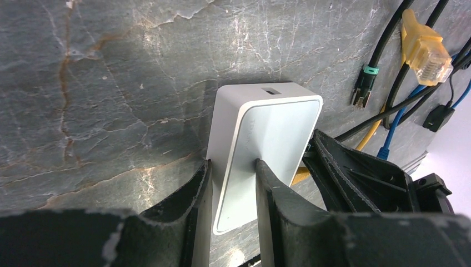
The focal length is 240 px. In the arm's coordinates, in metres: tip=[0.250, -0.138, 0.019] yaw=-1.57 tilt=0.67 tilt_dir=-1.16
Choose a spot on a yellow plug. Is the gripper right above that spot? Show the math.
Yellow plug: pixel (432, 62)
Where the gripper would land: (236, 164)
Offset right in the image ≈ 0.058 m
Offset up in the image ≈ 0.069 m
Image right, in the arm's axes = (cos(yaw), sin(yaw)) = (cos(-1.57), sin(-1.57)) = (0.001, -1.000)
Image up, in the arm's axes = (-sin(yaw), cos(yaw)) = (1.000, 0.001)
Move = offset right · image right + offset up · image up = 0.058 · (0.001, -1.000) + 0.069 · (1.000, 0.001) = (0.069, -0.058) m
Target = tip + move = (0.250, -0.138) + (0.069, -0.058) = (0.319, -0.196) m
Distance to move = √(0.069² + (-0.058)²) = 0.090 m
Lined up (within 0.02 m)? 0.090 ≥ 0.02, so no
